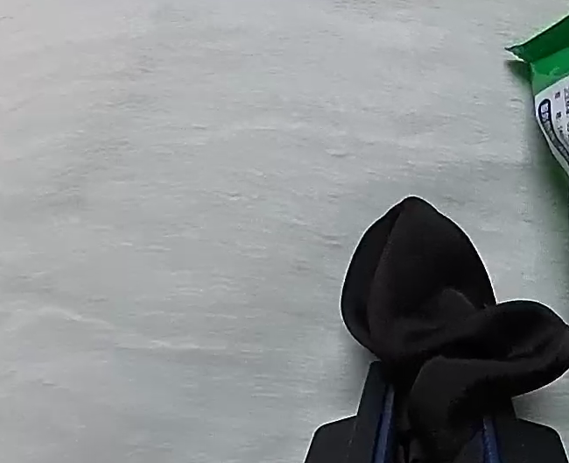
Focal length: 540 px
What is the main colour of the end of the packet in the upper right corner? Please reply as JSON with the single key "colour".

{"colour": "green"}

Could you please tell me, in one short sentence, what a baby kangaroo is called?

A baby kangaroo is called a joey.

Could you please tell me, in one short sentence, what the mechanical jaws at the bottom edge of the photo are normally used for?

They are normally used for gripping and picking up objects.

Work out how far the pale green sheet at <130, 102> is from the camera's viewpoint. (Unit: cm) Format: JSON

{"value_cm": 13.8}

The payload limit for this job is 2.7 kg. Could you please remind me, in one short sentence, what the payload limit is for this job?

The payload limit for this job is 2.7 kg.

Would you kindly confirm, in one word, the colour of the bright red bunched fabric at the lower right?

Black

